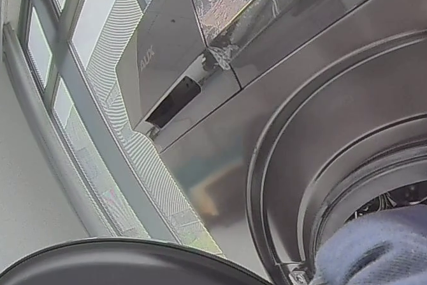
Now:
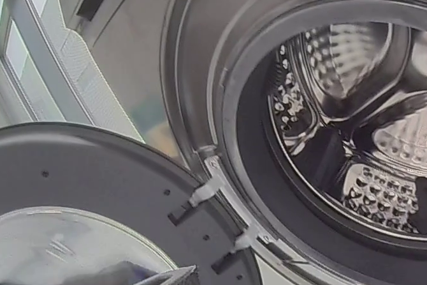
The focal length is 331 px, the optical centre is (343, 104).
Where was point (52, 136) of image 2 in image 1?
[129, 256]
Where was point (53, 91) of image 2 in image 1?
[101, 150]
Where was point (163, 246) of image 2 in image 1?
out of view
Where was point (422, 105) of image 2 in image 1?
out of view
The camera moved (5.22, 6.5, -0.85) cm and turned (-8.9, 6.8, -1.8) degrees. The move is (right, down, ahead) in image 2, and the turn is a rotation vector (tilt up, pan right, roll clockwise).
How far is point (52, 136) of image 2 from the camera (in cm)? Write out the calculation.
In image 1: (129, 256)
Lens distortion: too large to triangulate
Depth ≈ 26.3 cm
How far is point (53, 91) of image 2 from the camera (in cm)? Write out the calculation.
In image 1: (101, 150)
Lens distortion: too large to triangulate
Depth ≈ 198.8 cm
